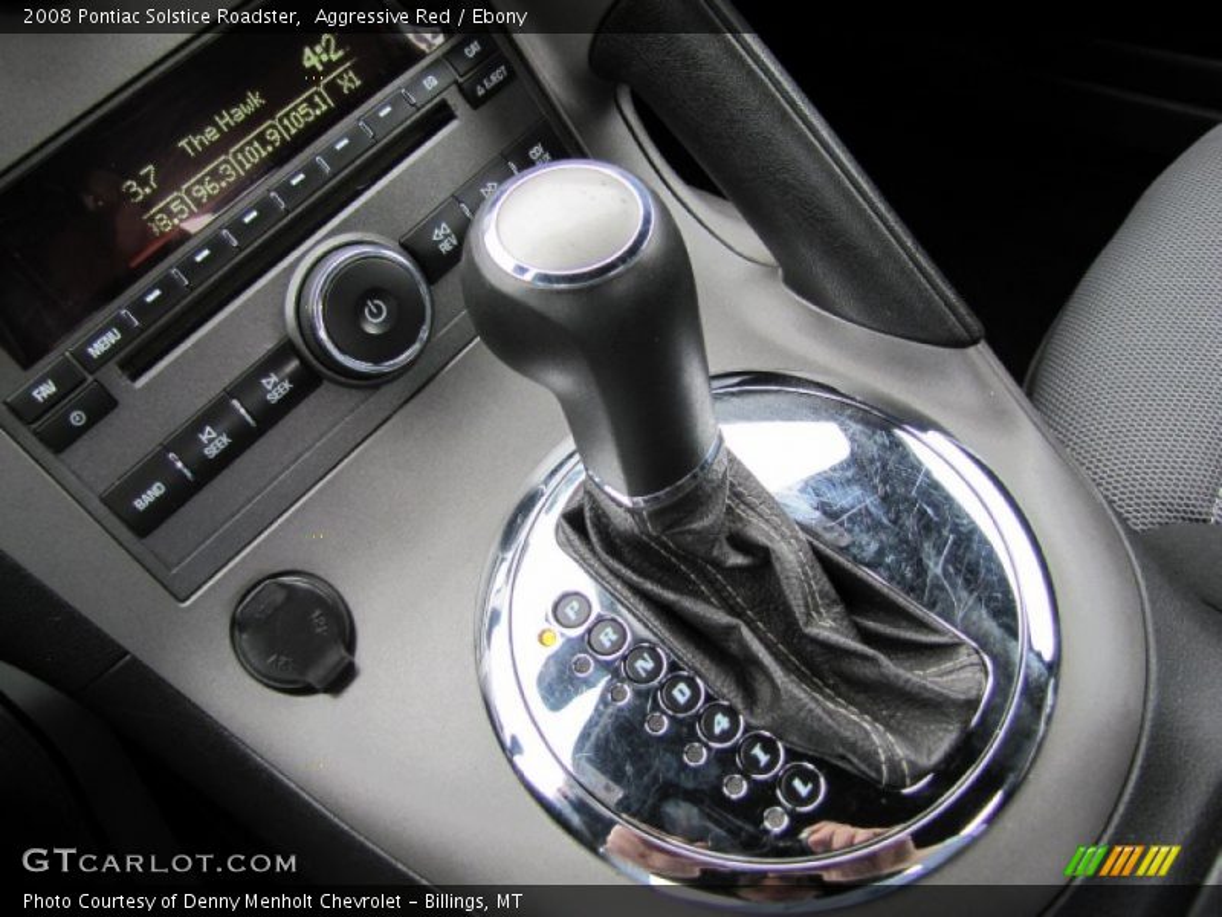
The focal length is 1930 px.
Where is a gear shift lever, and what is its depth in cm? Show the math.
Pixel: (692, 495)
Edges: (500, 193), (903, 784)
Apparent size = sqrt((903 - 500)^2 + (784 - 193)^2) = 715 px
Actual size ≈ 17.8 cm
Depth = focal length * actual size / apparent size = 1930 * 17.8 / 715 = 48.0 cm
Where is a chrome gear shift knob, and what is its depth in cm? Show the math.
Pixel: (598, 318)
Edges: (527, 171), (677, 483)
Apparent size = sqrt((677 - 527)^2 + (483 - 171)^2) = 346 px
Actual size ≈ 7.8 cm
Depth = focal length * actual size / apparent size = 1930 * 7.8 / 346 = 43.5 cm
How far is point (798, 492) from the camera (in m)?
0.54
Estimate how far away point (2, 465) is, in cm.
51.7
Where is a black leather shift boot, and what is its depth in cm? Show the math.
Pixel: (785, 624)
Edges: (581, 495), (960, 737)
Apparent size = sqrt((960 - 581)^2 + (737 - 495)^2) = 450 px
Actual size ≈ 11.5 cm
Depth = focal length * actual size / apparent size = 1930 * 11.5 / 450 = 49.3 cm
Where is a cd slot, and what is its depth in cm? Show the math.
Pixel: (287, 228)
Edges: (119, 359), (440, 100)
Apparent size = sqrt((440 - 119)^2 + (359 - 100)^2) = 412 px
Actual size ≈ 11.8 cm
Depth = focal length * actual size / apparent size = 1930 * 11.8 / 412 = 55.3 cm
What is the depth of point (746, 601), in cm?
49.0
